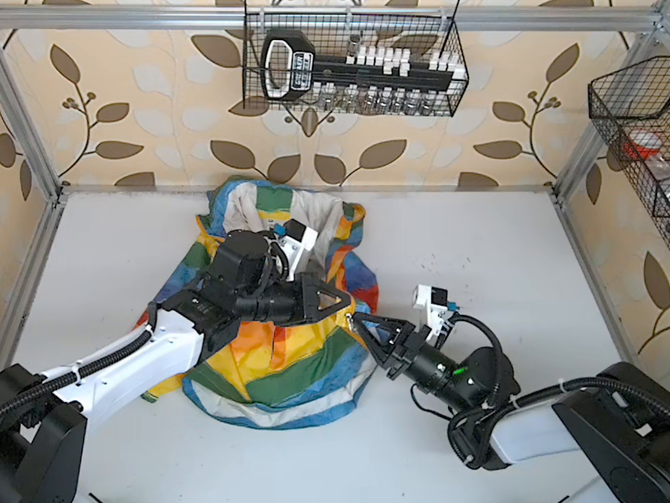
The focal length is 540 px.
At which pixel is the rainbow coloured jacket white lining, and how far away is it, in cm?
(316, 373), 92.4 cm
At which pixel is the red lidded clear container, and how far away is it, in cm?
(645, 144), 81.9 cm
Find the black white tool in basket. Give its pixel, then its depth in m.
(290, 65), 0.844 m
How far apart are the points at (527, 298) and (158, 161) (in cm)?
82.2
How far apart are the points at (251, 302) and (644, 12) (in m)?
0.854
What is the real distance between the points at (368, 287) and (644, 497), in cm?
61.7
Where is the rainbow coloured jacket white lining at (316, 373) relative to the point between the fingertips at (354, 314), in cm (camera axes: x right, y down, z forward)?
-4.7, 11.8, 13.2
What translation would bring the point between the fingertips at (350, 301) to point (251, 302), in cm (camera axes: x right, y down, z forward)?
-14.0, -0.9, -9.0
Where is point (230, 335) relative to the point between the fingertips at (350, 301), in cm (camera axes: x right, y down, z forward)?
-16.4, 2.7, -13.3
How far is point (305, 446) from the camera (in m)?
0.868
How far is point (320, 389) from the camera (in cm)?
90.3
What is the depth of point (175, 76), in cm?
103.6
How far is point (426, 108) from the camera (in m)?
0.900
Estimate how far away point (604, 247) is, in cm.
114.2
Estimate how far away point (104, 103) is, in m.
1.092
